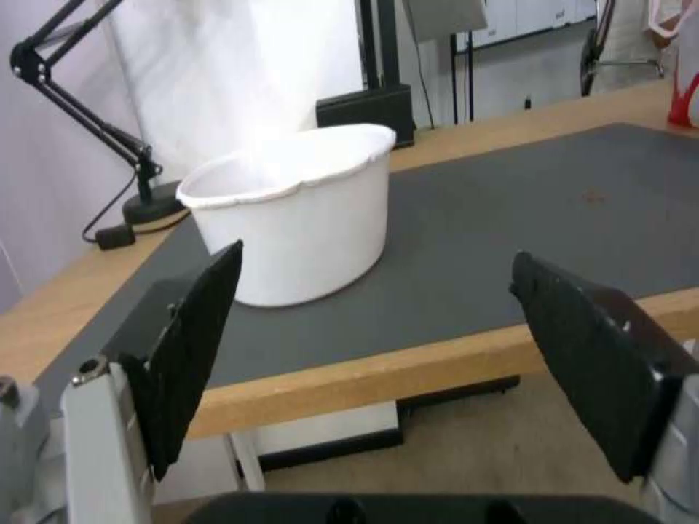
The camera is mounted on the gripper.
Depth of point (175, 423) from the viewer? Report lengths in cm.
9cm
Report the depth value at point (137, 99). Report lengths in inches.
32in
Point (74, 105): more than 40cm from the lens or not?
yep
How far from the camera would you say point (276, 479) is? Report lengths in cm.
117cm
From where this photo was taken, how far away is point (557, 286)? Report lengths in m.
0.10m
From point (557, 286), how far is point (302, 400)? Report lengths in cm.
21cm
